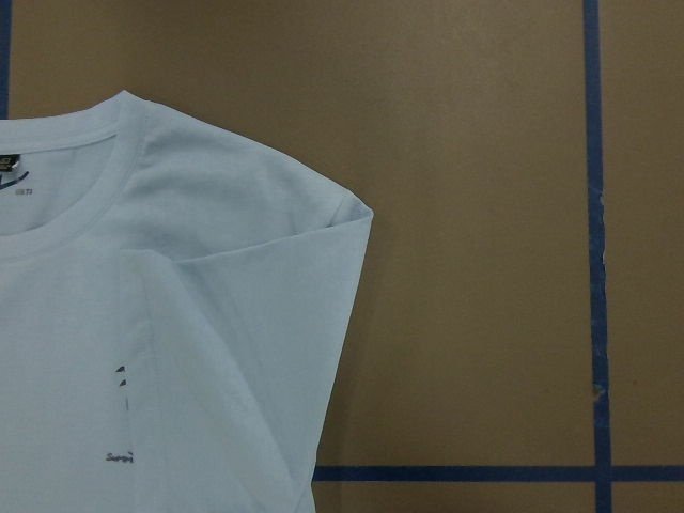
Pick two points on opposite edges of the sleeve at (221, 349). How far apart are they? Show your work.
Real size ~ 13.7 cm
Edges: (134, 349), (341, 349)
Size in pixels = 341 - 134 = 207 px
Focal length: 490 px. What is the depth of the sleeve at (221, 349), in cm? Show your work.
Depth = focal length * real size / size in pixels = 490 * 13.7 / 207 = 32.4 cm
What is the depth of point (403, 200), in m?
0.324
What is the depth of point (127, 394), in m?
0.324
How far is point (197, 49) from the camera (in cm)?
33.6
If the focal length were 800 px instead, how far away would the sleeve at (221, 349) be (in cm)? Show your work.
Depth = focal length * real size / size in pixels = 800 * 13.7 / 207 = 52.9 cm
